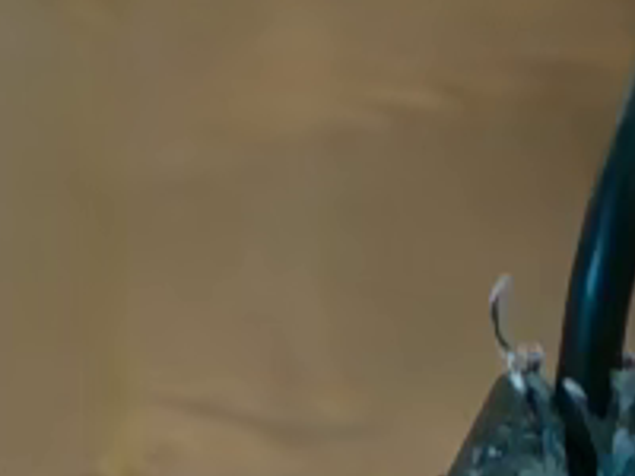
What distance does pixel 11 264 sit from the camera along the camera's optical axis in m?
0.976

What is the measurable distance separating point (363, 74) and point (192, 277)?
0.924 ft

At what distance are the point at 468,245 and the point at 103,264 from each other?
52.3cm

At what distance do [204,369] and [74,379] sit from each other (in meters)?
0.197

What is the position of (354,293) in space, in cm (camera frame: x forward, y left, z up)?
(66.5, -2.5, -3.4)

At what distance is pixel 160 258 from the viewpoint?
0.910 metres

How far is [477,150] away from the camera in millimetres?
553

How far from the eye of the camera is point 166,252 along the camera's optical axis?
0.897 meters

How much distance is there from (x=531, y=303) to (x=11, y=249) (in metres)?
0.580

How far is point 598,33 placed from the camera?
0.469 m

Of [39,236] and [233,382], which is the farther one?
[39,236]

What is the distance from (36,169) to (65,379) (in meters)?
0.186

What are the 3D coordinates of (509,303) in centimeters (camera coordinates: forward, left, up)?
(54.0, -10.1, -3.4)

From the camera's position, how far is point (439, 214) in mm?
585

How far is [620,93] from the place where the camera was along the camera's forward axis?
459 mm

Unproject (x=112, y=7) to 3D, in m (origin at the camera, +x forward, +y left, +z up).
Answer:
(0.967, 0.178, 0.208)

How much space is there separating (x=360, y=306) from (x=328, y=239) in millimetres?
52

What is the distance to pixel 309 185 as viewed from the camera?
701mm

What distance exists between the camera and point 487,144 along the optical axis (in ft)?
1.787
